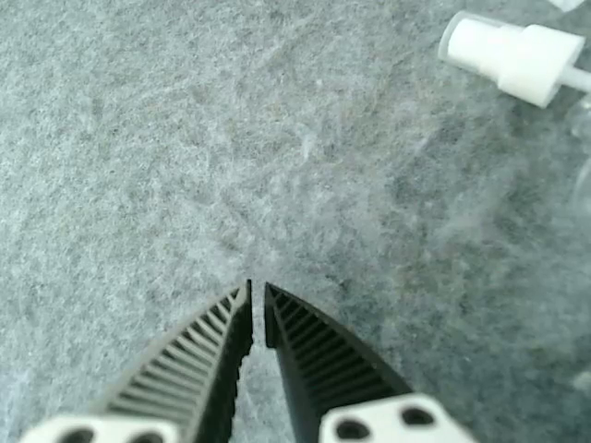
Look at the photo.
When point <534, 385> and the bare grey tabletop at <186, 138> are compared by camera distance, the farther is the bare grey tabletop at <186, 138>.
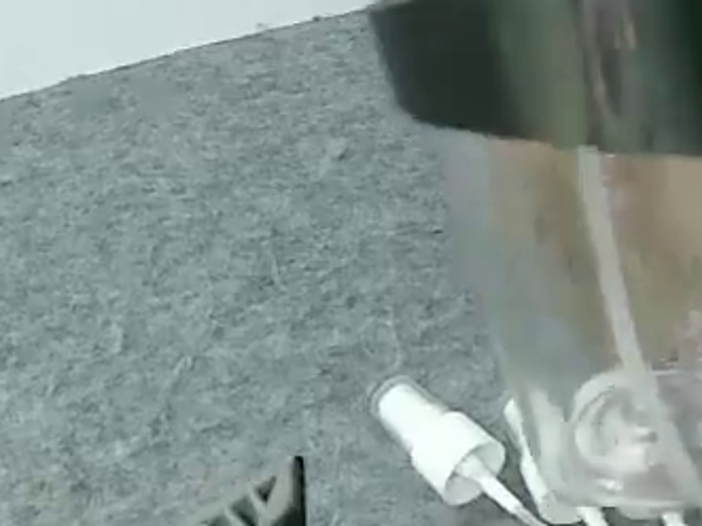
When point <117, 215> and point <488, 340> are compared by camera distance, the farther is point <117, 215>.
